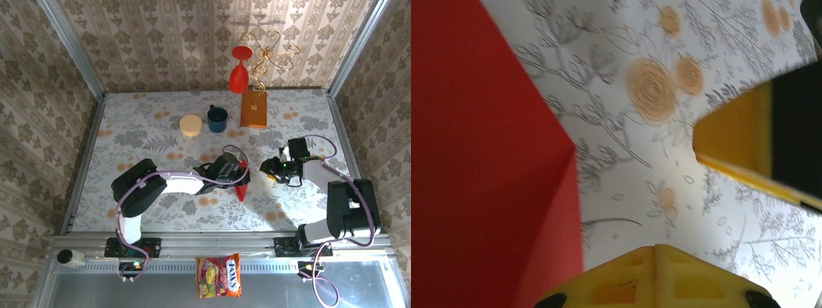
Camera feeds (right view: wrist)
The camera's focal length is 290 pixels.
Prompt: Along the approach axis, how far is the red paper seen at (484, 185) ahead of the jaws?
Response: Approx. 1.8 cm.

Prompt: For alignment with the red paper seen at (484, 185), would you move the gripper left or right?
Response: Left, no doubt.

